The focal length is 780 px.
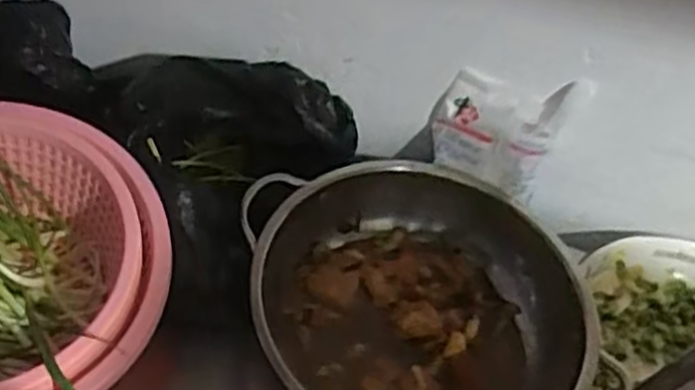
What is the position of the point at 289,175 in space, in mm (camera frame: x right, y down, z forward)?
(-52, -16, 681)

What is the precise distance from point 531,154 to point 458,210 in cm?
7.8

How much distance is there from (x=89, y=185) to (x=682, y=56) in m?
0.460

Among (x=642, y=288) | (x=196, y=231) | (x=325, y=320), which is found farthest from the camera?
(x=642, y=288)

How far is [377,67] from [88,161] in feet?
0.869

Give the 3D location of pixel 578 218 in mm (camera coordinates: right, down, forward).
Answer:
(202, 24, 762)

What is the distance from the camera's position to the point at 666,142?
0.697m

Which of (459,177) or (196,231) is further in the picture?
(459,177)

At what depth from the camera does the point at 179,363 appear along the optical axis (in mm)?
635

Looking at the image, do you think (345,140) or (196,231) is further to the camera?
(345,140)

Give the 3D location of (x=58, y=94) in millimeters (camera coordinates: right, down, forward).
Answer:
(-267, -94, 699)

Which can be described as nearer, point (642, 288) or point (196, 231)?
point (196, 231)

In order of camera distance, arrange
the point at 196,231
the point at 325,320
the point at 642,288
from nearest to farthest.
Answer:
the point at 196,231, the point at 325,320, the point at 642,288

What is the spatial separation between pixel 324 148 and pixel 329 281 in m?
0.118

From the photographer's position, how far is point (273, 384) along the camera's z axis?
2.164 feet

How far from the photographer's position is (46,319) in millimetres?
565

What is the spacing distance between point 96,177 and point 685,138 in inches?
18.44

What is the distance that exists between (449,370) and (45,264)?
344 millimetres

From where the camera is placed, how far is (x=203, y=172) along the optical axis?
0.671 meters

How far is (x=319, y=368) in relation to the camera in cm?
64.3

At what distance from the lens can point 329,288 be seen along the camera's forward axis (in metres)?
0.710

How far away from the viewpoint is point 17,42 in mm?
708

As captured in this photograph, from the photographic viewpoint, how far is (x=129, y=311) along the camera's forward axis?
52.9cm
